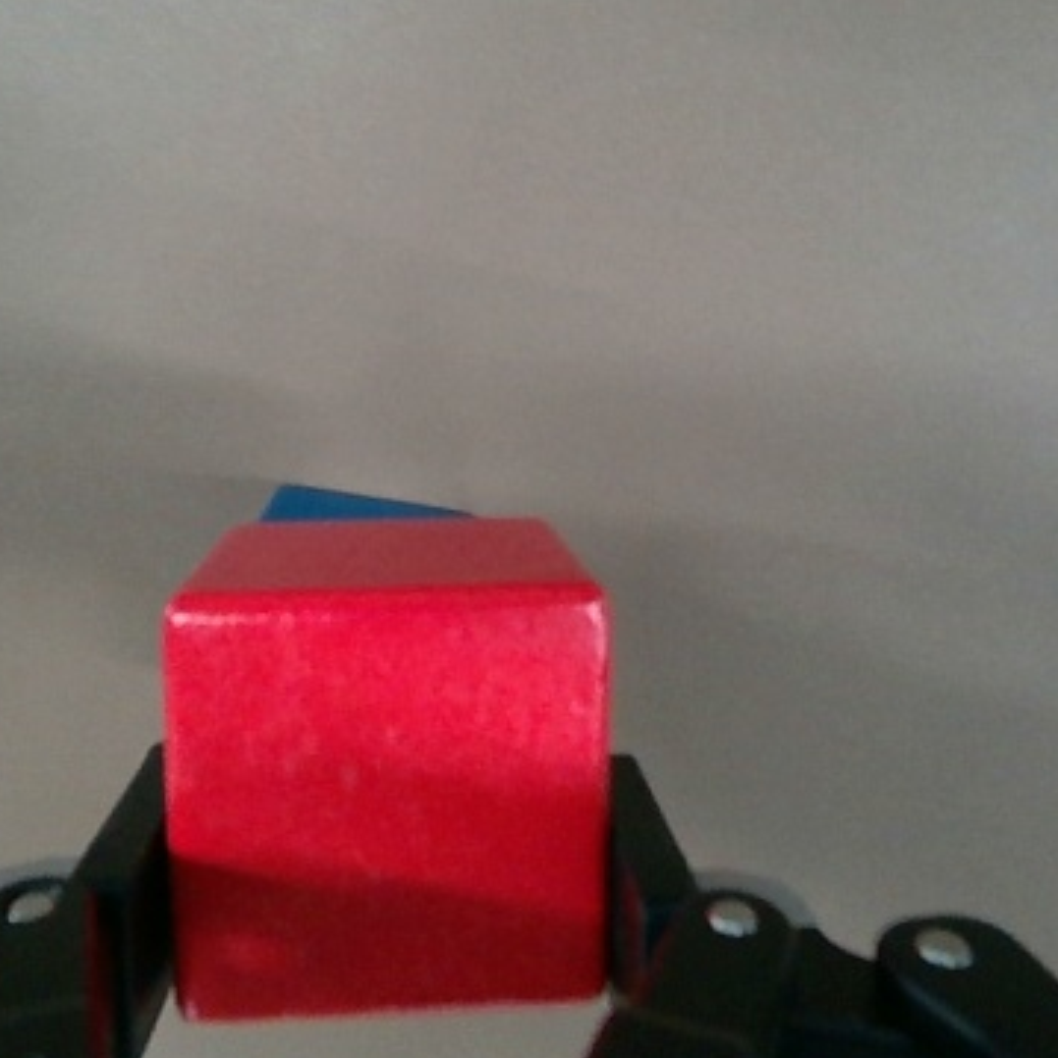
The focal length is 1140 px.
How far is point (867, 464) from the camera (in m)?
0.274
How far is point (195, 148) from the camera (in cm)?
26.2
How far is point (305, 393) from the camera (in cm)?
27.3
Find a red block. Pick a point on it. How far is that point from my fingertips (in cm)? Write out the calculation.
Where the fingertips would meet: at (406, 812), depth: about 16.4 cm
Red block: at (387, 685), depth: about 13.4 cm
Ahead = object depth - fingertip depth = 13.4 - 16.4 = -3.0 cm
Right of the fingertips: about 0.0 cm
Down from the fingertips: about -2.6 cm
Total distance = sqrt(ahead^2 + right^2 + down^2) = sqrt((-3.0)^2 + 0.0^2 + (-2.6)^2) = 4.0 cm
